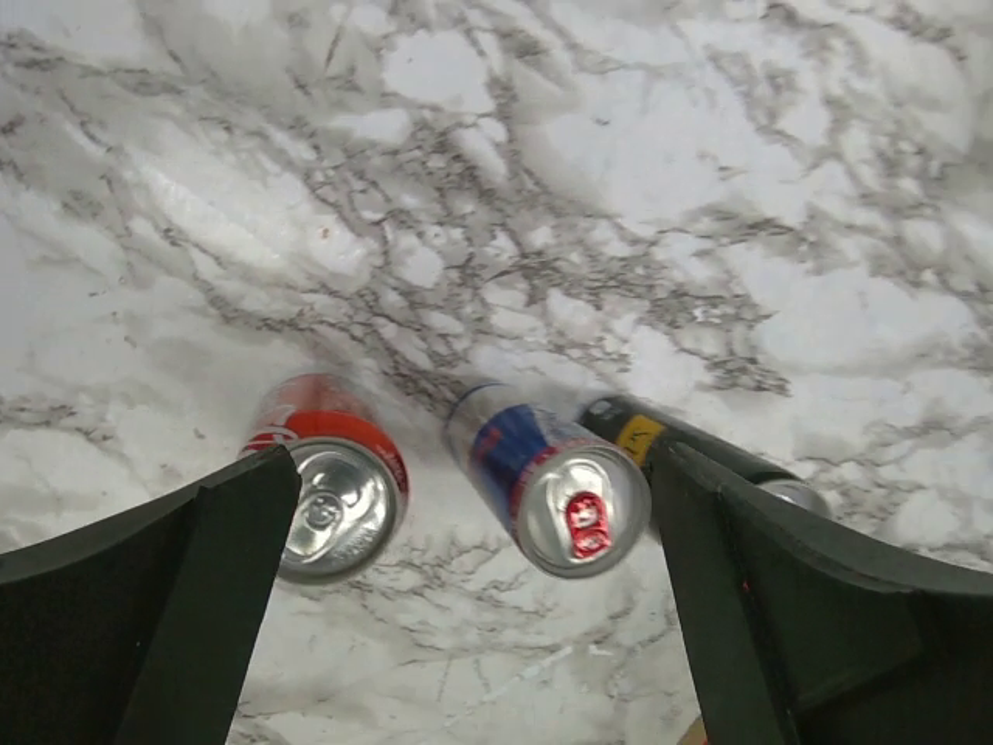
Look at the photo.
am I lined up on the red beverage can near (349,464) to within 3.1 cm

no

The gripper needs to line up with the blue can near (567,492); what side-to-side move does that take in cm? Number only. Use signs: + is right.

3.0

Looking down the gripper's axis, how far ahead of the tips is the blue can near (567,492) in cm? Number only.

2.5

